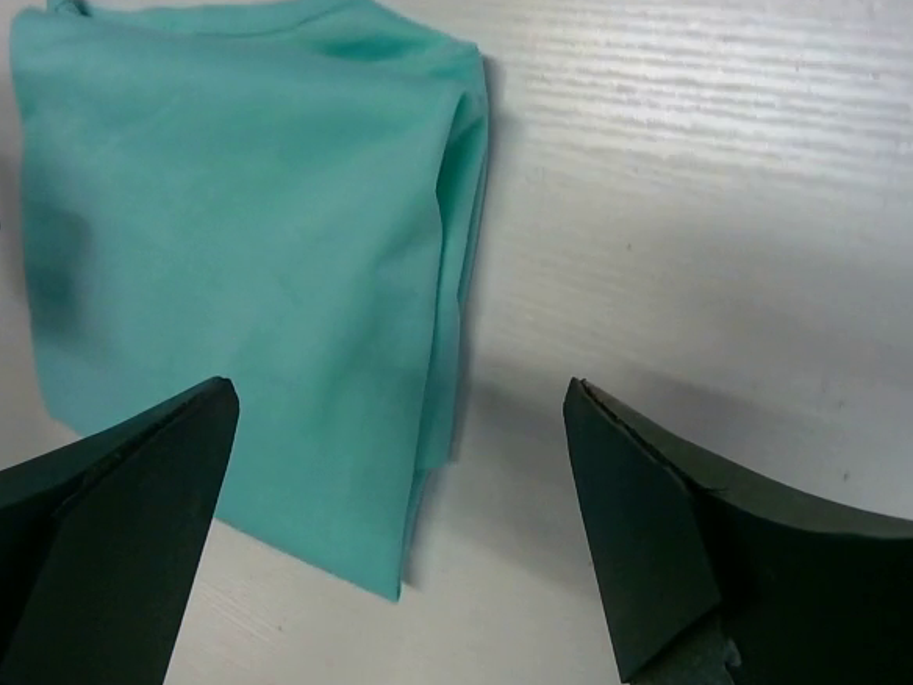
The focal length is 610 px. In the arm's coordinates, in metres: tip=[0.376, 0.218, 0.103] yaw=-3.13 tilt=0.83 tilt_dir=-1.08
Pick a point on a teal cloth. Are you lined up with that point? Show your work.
Teal cloth: pixel (254, 177)
Where the gripper would land if it went straight down: (515, 336)
Error right in the picture ~ -0.104 m
Error up in the picture ~ 0.058 m
Picture right, in the arm's axes = (cos(yaw), sin(yaw)) = (cos(-3.13), sin(-3.13)) = (-1.000, -0.012)
Picture up, in the arm's axes = (-sin(yaw), cos(yaw)) = (0.012, -1.000)
Move = error right * picture right + error up * picture up = -0.104 * (-1.000, -0.012) + 0.058 * (0.012, -1.000) = (0.105, -0.057) m
Target = tip + move = (0.376, 0.218) + (0.105, -0.057) = (0.481, 0.161) m
Length of the move = sqrt(0.105**2 + (-0.057)**2) = 0.119 m
Lined up (within 0.02 m)? 0.119 >= 0.02, so no
